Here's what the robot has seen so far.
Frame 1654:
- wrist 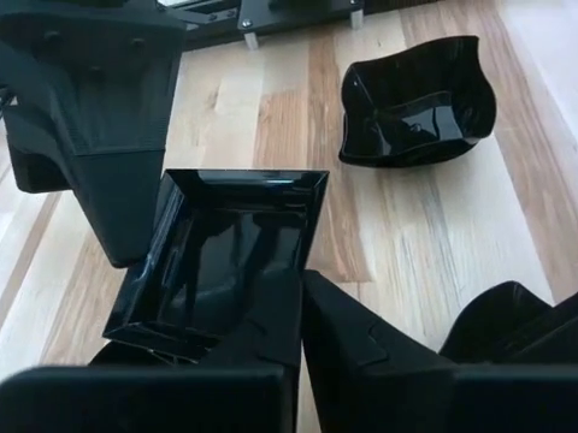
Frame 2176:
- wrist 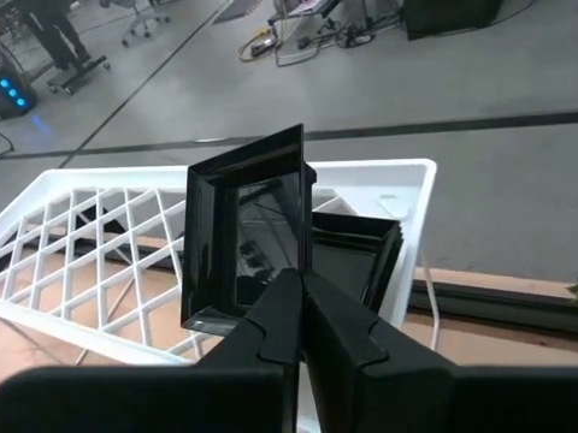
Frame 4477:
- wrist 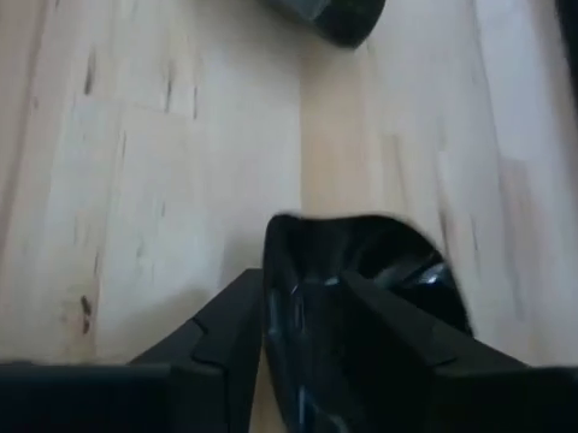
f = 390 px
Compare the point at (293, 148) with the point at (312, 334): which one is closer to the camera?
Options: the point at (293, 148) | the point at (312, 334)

the point at (312, 334)

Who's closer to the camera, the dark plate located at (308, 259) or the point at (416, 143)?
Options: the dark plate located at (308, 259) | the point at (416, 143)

the dark plate located at (308, 259)

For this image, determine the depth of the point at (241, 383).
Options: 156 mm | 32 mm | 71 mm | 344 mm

71 mm

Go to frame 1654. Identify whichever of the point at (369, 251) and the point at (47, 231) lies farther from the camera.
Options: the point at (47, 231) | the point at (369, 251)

the point at (47, 231)

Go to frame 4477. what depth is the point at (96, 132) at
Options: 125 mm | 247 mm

125 mm

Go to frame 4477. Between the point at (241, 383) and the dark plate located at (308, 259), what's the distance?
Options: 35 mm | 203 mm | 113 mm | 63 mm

63 mm

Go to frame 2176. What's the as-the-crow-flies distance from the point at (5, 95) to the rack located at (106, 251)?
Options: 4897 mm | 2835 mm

4897 mm

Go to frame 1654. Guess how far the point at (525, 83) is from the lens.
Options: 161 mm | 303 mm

303 mm

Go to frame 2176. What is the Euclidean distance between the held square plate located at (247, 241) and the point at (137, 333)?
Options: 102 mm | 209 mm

102 mm

